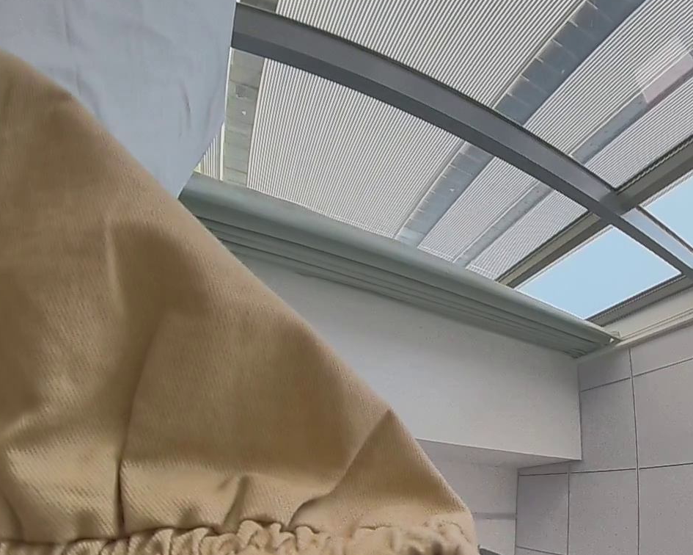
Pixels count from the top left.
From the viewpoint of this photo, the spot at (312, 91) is 1.333 m away.
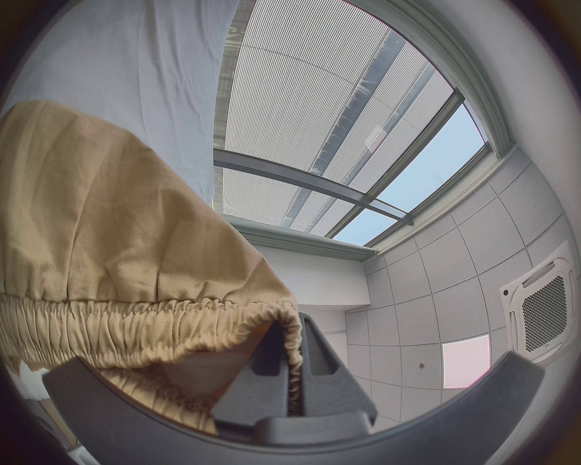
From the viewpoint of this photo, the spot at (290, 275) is 2.134 m away.
